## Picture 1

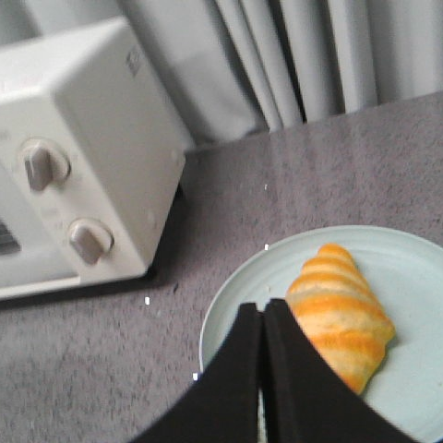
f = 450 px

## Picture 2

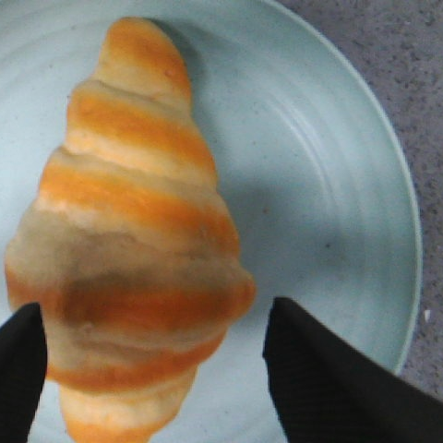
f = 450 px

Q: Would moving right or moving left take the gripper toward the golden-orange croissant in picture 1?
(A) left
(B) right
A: B
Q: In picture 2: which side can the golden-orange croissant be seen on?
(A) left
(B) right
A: A
